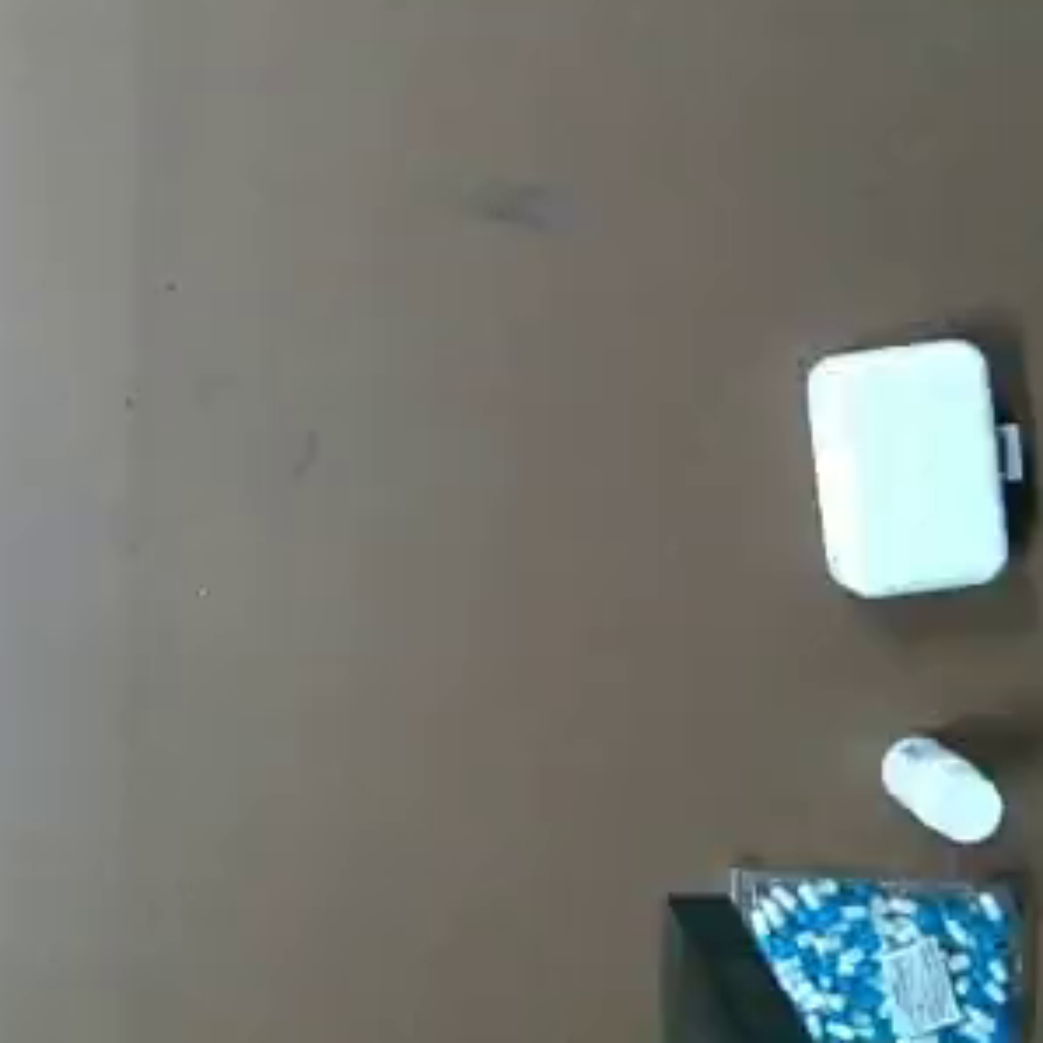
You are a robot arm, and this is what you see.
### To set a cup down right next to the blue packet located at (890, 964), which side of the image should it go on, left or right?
Right.

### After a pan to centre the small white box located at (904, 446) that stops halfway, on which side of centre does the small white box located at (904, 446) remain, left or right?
Right.

